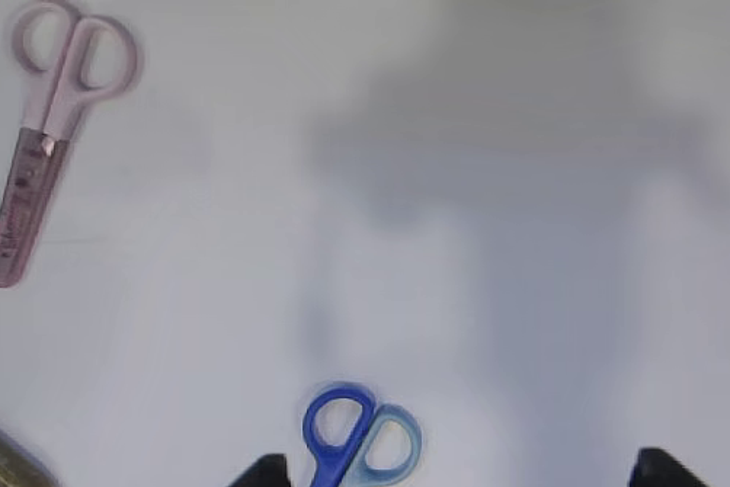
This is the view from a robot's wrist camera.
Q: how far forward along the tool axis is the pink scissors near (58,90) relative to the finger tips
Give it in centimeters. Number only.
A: 22.4
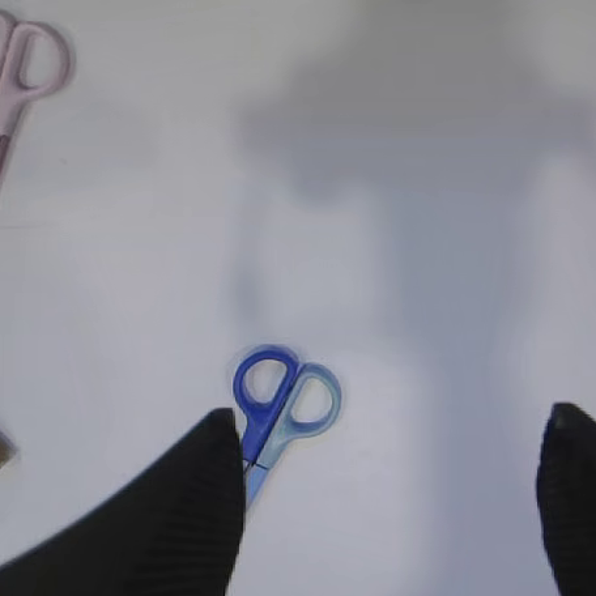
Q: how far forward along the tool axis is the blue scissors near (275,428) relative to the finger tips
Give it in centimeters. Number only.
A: 16.0
